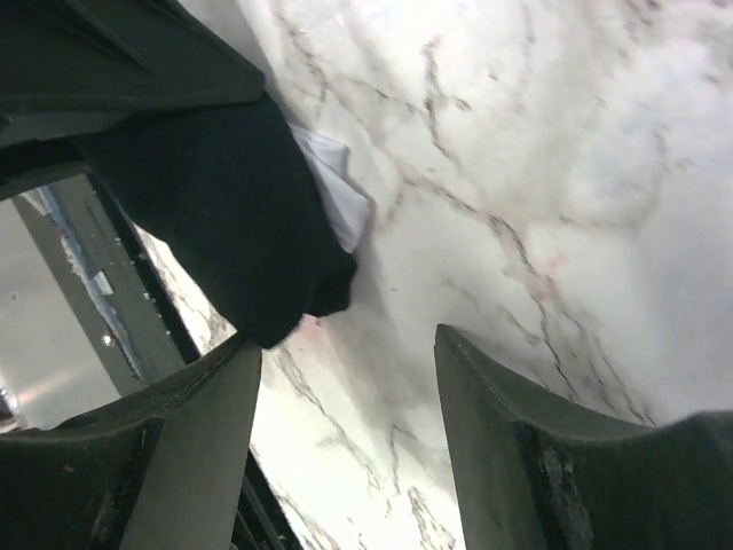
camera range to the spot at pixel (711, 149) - 3.7 in
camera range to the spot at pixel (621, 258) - 4.4 in
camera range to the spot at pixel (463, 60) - 4.6 in
